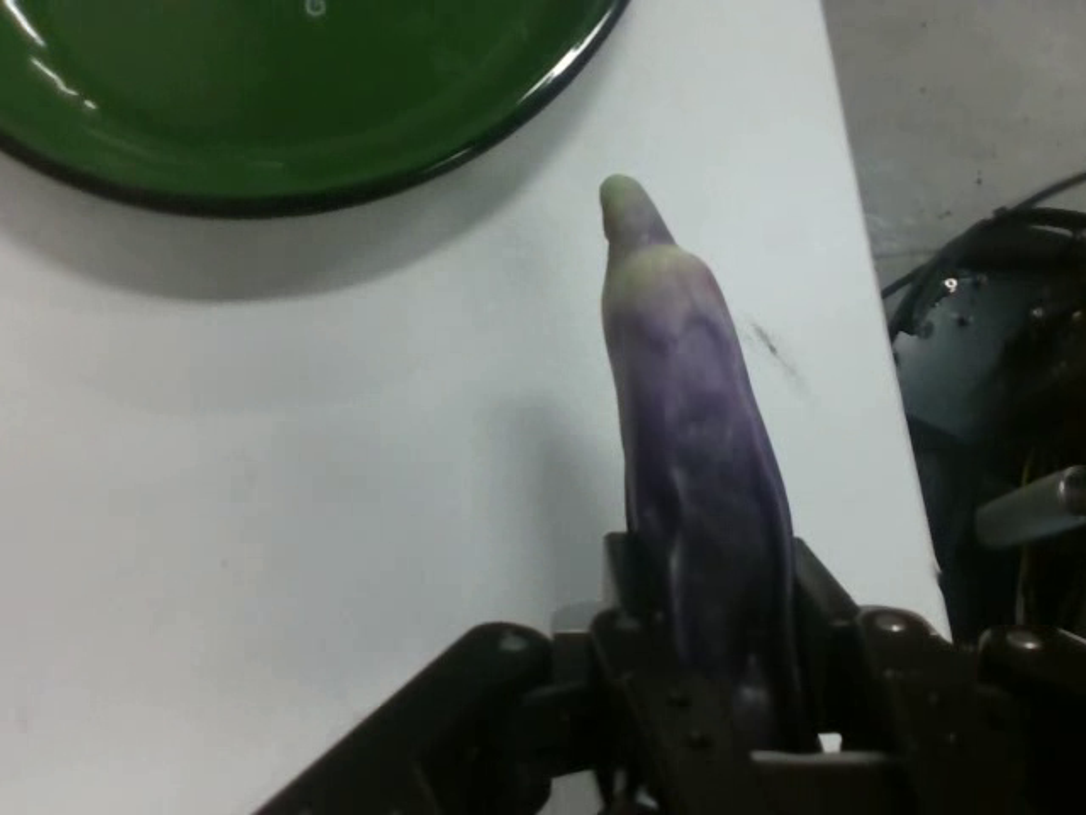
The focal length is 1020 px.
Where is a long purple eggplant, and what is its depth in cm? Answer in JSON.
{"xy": [706, 501], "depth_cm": 15.7}
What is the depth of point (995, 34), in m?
1.096
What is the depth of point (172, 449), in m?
0.271
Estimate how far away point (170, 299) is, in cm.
28.1
